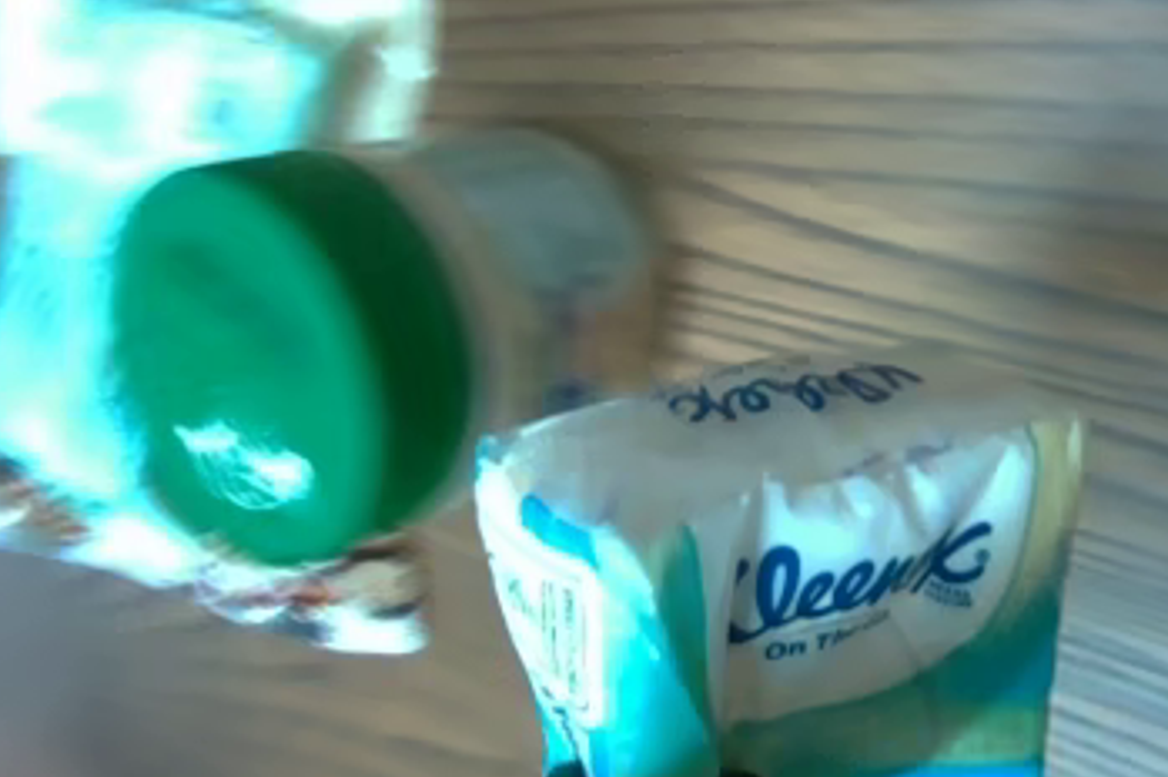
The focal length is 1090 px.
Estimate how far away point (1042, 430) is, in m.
0.096
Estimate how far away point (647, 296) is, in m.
0.210
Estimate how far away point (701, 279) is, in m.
0.219
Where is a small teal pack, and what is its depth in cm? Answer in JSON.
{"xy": [781, 530], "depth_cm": 8.2}
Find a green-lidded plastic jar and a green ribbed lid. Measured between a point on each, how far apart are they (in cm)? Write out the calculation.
Green-lidded plastic jar: pixel (373, 296), depth: about 15.7 cm
Green ribbed lid: pixel (289, 349), depth: about 16.2 cm
Offset in the image plane: about 1.6 cm
Depth offset = 16.2 - 15.7 = 0.5 cm
Total distance = sqrt(offset in the image plane^2 + depth offset^2) = sqrt(1.6^2 + 0.5^2) = 1.7 cm
